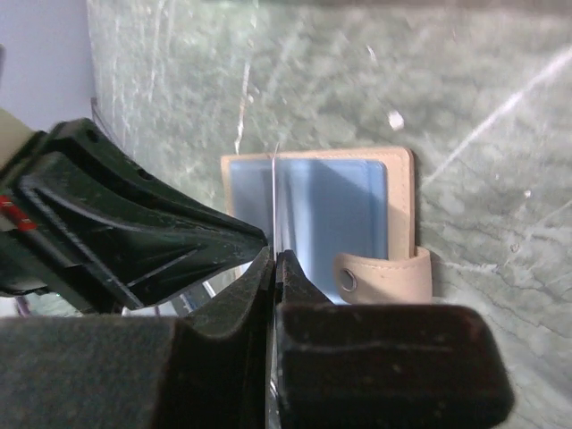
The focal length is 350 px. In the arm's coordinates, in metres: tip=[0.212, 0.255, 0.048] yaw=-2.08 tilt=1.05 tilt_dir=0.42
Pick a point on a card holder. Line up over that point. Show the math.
Card holder: at (398, 279)
Going straight down, the gripper lands at: (342, 234)
Offset right in the image ≈ 0.039 m
Offset up in the image ≈ -0.004 m
Image right, in the arm's axes = (cos(yaw), sin(yaw)) = (cos(-2.08), sin(-2.08)) = (-0.487, -0.873)
Image up, in the arm's axes = (-sin(yaw), cos(yaw)) = (0.873, -0.487)
Move = offset right × image right + offset up × image up = 0.039 × (-0.487, -0.873) + (-0.004) × (0.873, -0.487) = (-0.022, -0.032) m
New position = tip + move = (0.212, 0.255) + (-0.022, -0.032) = (0.190, 0.223) m
Length of the move = √((-0.022)² + (-0.032)²) = 0.039 m
Already lined up (within 0.02 m)? 0.039 ≥ 0.02, so no
